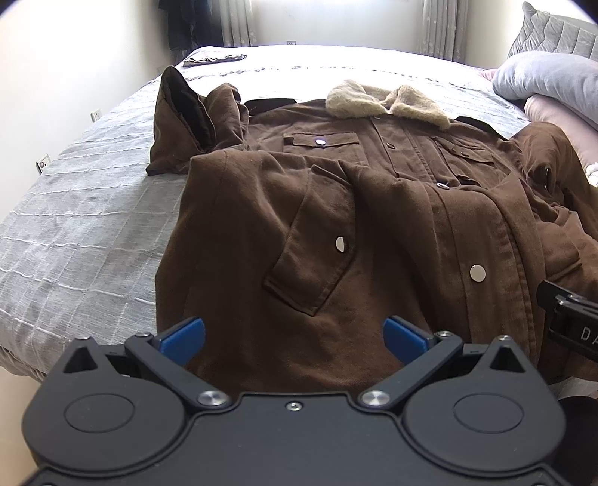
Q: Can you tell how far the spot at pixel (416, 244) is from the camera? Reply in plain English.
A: I'd say 208 millimetres.
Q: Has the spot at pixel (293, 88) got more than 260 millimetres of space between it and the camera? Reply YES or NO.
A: YES.
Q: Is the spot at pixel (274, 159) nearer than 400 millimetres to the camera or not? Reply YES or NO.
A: YES.
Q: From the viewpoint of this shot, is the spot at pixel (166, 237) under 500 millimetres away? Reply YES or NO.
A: YES.
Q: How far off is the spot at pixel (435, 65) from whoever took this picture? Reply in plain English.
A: Roughly 1007 millimetres from the viewpoint.
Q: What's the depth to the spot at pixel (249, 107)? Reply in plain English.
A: 491 millimetres or so.
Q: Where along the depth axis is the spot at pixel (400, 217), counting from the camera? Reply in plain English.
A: I'd estimate 221 millimetres.
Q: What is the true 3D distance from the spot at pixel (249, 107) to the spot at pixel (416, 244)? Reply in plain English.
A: I get 437 millimetres.
